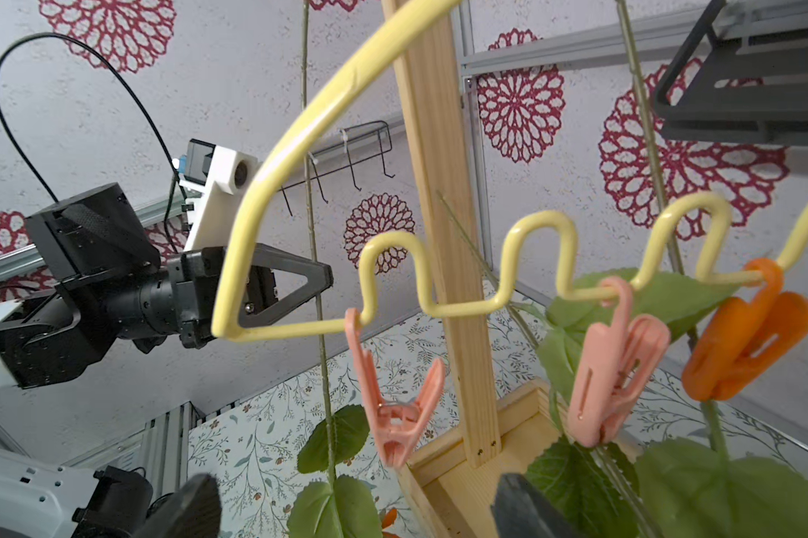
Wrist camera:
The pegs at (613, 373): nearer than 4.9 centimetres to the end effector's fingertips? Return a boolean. false
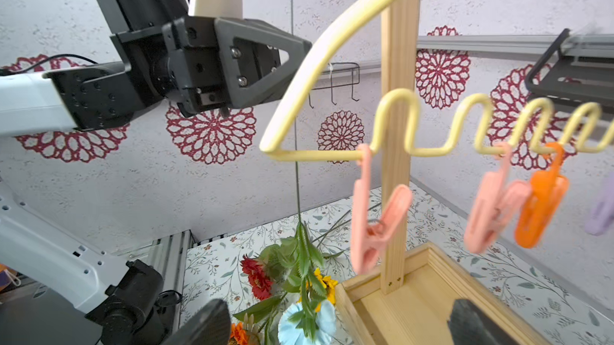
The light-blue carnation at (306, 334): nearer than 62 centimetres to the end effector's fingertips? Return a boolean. true
